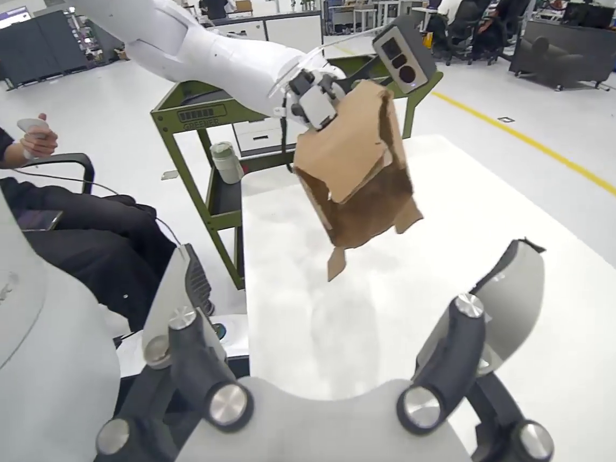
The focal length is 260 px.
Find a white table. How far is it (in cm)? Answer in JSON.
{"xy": [484, 212], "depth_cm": 50.8}
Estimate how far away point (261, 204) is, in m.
0.598
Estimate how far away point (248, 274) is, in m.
0.459
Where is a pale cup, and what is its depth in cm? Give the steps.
Position in the image: (225, 163)
Opposite edges: (219, 142), (234, 184)
Span in pixels = √((234 - 219)² + (184 - 142)²) = 45 px
True span ≈ 15.2 cm
Distance from the camera = focal length × true span / span in pixels = 260 × 15.2 / 45 = 87.8 cm
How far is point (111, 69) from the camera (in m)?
4.470
